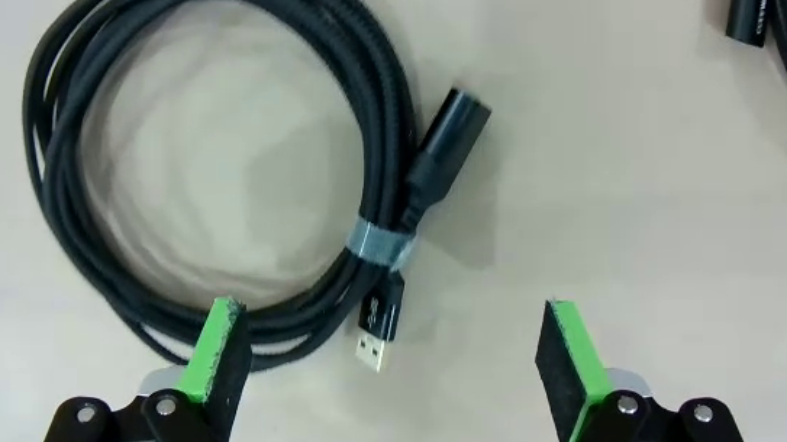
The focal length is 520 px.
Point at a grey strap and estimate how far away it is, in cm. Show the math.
Position in the image: (376, 245)
Edge pixels: (350, 235), (409, 254)
Size in pixels = √((409 - 350)² + (254 - 235)²) = 62 px
Real size ≈ 1.8 cm
Depth = focal length × real size / size in pixels = 520 × 1.8 / 62 = 15.1 cm
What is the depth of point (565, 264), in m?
0.168
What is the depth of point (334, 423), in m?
0.193
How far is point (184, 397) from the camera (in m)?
0.092
